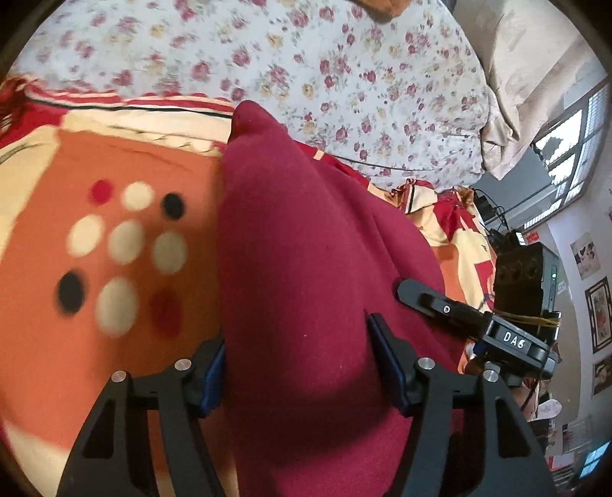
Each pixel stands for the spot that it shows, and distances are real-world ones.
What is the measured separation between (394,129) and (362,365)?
19.31 inches

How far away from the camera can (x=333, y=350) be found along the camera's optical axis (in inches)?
3.29

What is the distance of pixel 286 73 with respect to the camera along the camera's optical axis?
27.2cm

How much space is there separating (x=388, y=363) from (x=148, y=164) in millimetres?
266

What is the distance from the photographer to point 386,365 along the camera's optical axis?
0.084m

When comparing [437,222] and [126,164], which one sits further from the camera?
[437,222]

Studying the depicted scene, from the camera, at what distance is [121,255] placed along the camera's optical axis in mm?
135

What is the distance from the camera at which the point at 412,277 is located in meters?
0.166

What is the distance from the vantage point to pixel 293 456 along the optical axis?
6.3 centimetres

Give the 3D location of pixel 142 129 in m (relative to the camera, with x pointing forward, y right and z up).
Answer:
(0.209, -0.205, 0.158)

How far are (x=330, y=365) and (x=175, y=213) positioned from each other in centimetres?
18.2

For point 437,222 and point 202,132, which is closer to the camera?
point 202,132

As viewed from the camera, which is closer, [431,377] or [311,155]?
[431,377]

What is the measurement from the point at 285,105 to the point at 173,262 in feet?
0.923

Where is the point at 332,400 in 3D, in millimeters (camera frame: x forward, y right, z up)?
(75, 10, -53)

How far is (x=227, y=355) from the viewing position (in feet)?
0.289

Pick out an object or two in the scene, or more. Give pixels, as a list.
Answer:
- window [570,153]
- patterned bed blanket [115,153]

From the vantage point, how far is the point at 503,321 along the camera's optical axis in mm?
106
